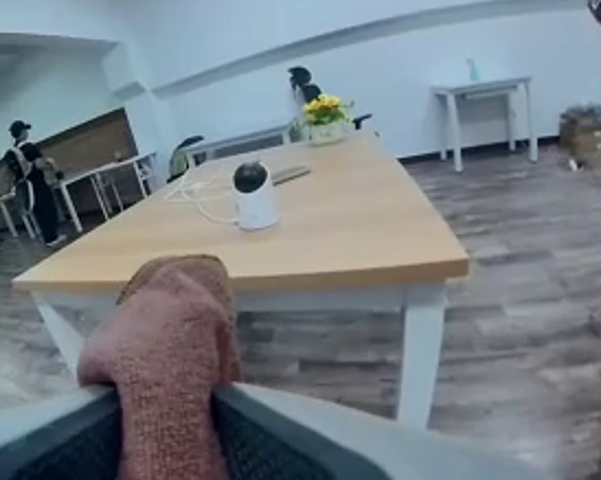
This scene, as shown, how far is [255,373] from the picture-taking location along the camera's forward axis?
1.270 meters

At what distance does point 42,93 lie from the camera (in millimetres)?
3374

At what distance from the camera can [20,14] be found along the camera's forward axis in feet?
5.320

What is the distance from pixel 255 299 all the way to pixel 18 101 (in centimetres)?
540.6

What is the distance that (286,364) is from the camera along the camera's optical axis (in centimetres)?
130.0

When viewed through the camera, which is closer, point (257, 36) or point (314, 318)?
point (314, 318)

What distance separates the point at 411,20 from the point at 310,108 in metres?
2.592

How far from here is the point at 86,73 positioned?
128.69 inches

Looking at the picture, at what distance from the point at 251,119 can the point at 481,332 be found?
3069 mm

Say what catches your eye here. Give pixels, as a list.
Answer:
- cloth (163,454)

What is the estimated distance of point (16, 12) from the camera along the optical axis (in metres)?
1.581

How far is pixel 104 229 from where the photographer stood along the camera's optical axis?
2.510 ft

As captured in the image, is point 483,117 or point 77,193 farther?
point 77,193

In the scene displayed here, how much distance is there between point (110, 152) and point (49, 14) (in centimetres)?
205.3

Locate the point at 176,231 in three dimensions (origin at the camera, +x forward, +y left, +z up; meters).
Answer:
(0.648, 0.251, 0.016)

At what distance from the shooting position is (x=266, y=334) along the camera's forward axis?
4.868ft

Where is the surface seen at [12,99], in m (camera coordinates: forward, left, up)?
(3.411, 4.161, 2.160)

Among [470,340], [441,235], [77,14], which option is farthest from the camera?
[77,14]
